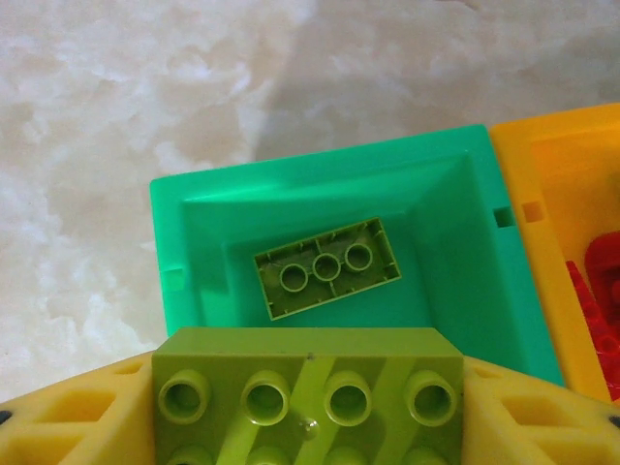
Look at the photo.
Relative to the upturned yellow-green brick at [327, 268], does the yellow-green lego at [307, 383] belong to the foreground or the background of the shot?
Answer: the foreground
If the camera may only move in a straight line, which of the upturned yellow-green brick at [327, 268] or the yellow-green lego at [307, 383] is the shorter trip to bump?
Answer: the yellow-green lego
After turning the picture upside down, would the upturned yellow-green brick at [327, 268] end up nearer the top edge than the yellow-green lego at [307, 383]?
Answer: no
